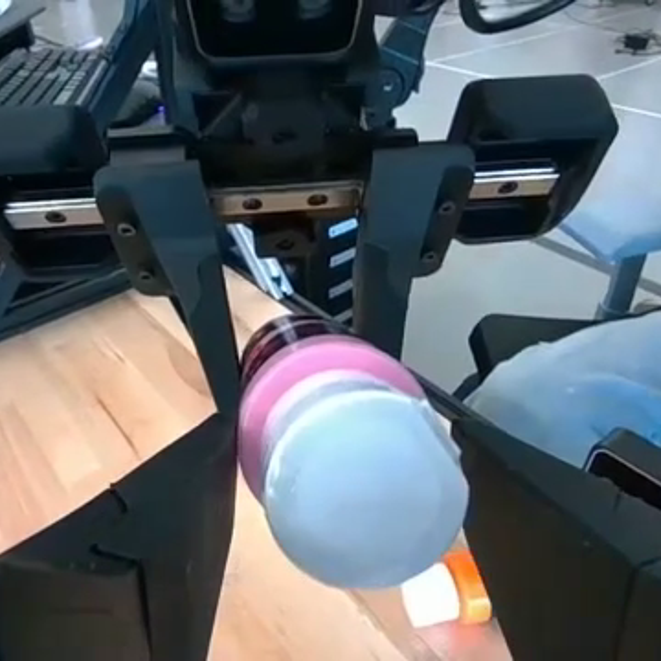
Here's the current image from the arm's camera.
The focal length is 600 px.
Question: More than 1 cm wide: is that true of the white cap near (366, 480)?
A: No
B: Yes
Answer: B

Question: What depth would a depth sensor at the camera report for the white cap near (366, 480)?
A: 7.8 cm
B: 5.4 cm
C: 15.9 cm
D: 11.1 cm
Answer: A

